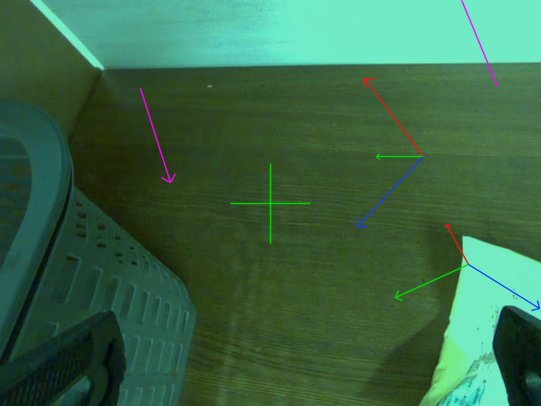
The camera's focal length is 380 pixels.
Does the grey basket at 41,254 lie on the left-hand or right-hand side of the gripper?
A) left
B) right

A) left

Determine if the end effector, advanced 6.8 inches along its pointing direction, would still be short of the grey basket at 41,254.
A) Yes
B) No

B) No

